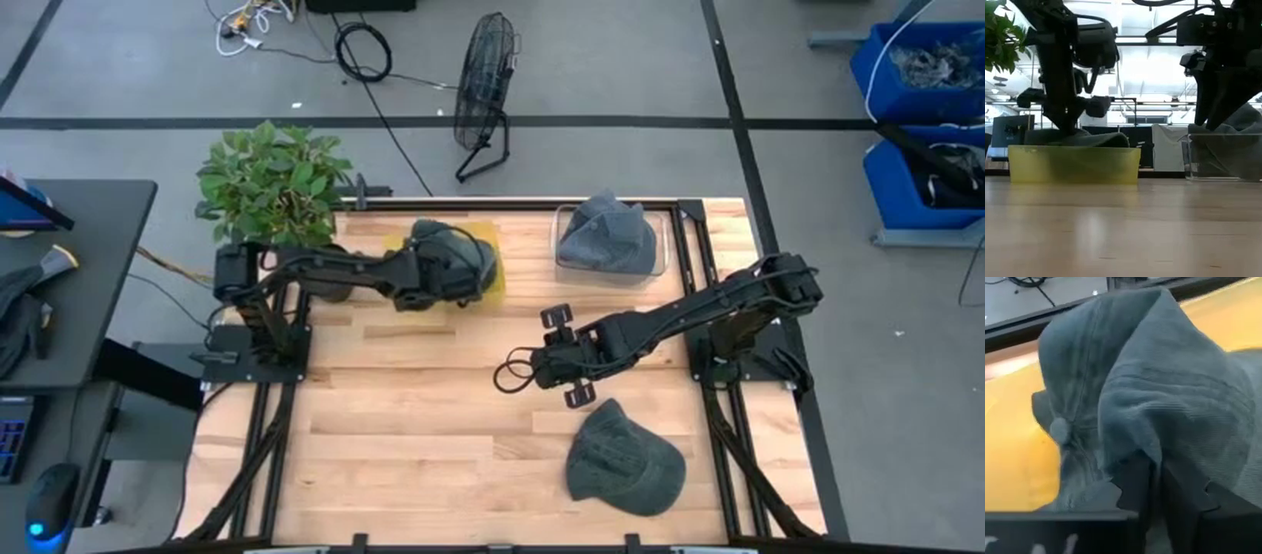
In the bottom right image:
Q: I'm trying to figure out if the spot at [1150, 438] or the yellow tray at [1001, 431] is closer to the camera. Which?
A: spot at [1150, 438]
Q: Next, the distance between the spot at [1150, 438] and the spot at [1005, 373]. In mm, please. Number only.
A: 227
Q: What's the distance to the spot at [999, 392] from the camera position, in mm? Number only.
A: 251
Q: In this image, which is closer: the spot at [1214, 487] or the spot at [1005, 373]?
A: spot at [1214, 487]
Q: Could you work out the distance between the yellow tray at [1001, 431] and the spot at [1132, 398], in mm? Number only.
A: 167
